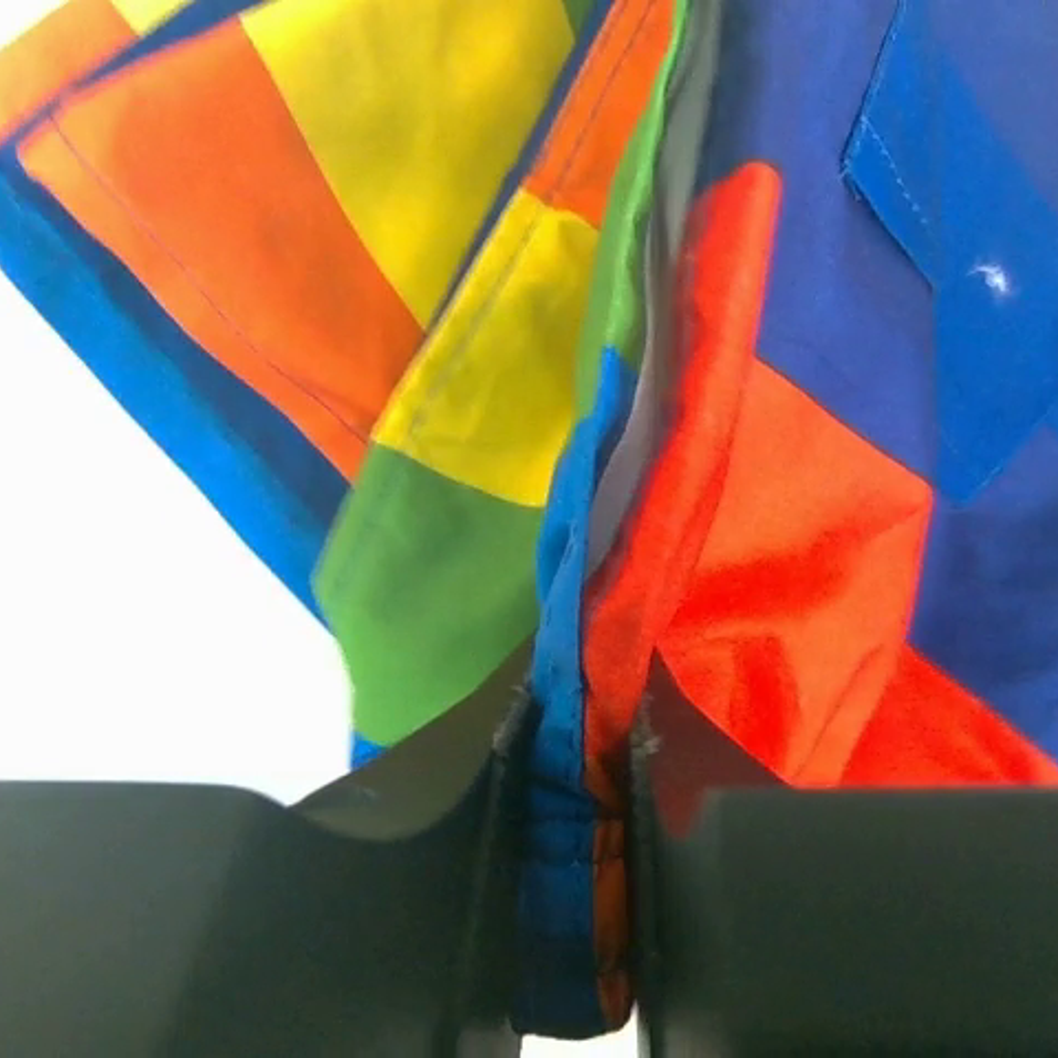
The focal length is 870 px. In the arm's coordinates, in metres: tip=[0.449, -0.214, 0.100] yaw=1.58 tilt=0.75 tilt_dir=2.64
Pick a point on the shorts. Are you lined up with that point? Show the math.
Shorts: pixel (571, 860)
Where the gripper would land if lowered straight down: (519, 572)
Offset right in the image ≈ -0.023 m (measured in the arm's xy plane; from this camera angle, the point appears right of the landing spot)
Offset up in the image ≈ -0.007 m
Image right, in the arm's axes = (cos(yaw), sin(yaw)) = (cos(1.58), sin(1.58)) = (-0.009, 1.000)
Image up, in the arm's axes = (-sin(yaw), cos(yaw)) = (-1.000, -0.009)
Move = offset right * image right + offset up * image up = -0.023 * (-0.009, 1.000) + (-0.007) * (-1.000, -0.009) = (0.007, -0.023) m
Target = tip + move = (0.449, -0.214) + (0.007, -0.023) = (0.456, -0.237) m
Length of the move = sqrt(0.007^2 + (-0.023)^2) = 0.024 m
Lined up (within 0.02 m)? 0.024 >= 0.02, so no
